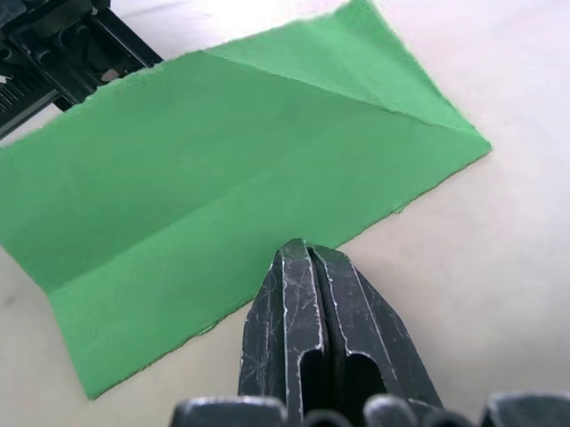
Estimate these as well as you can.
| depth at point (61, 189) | 101 mm |
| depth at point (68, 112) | 106 mm |
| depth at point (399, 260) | 103 mm |
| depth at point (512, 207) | 108 mm |
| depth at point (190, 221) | 110 mm |
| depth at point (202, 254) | 105 mm |
